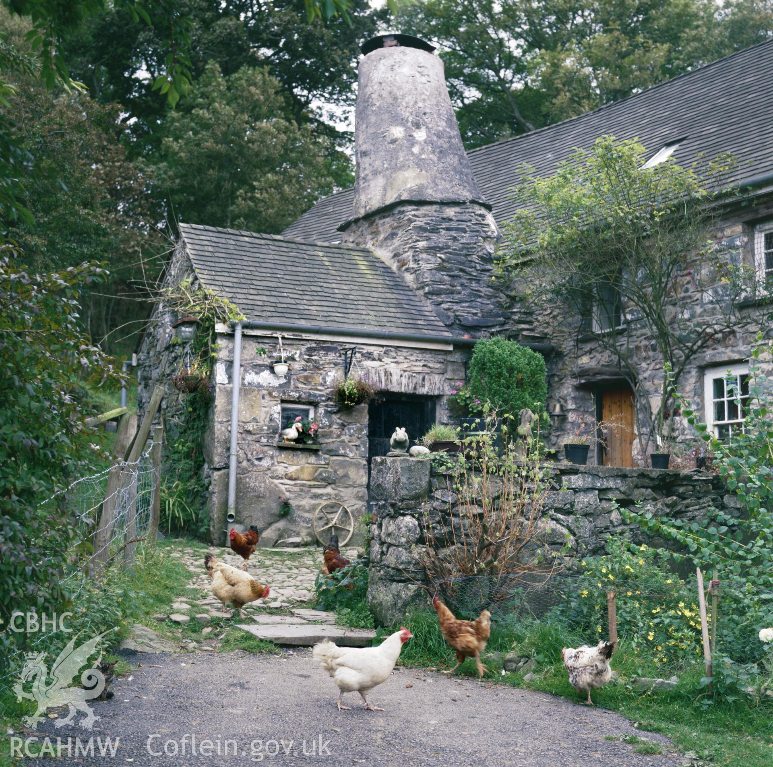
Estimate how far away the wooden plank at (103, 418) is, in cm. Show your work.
Edges: (85, 424), (127, 410)
Real size ≈ 38.3 cm
Size in pixels = √((127 − 85)² + (424 − 410)²) = 44 px
Focal length ≈ 850 px
Distance = focal length × real size / size in pixels = 850 × 38.3 / 44 = 739.9 cm
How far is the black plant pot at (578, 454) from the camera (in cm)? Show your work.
Edges: (563, 447), (589, 447)
Real size ≈ 28.8 cm
Size in pixels = 589 − 563 = 26 px
Distance = focal length × real size / size in pixels = 850 × 28.8 / 26 = 941.5 cm
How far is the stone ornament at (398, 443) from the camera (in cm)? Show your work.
Edges: (397, 426), (397, 456)
Real size ≈ 36.8 cm
Size in pixels = 456 − 426 = 30 px
Distance = focal length × real size / size in pixels = 850 × 36.8 / 30 = 1042.7 cm
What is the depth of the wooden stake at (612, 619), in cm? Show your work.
Edges: (611, 590), (613, 641)
Real size ≈ 36.3 cm
Size in pixels = √((613 − 611)² + (641 − 590)²) = 51 px
Distance = focal length × real size / size in pixels = 850 × 36.3 / 51 = 605.0 cm
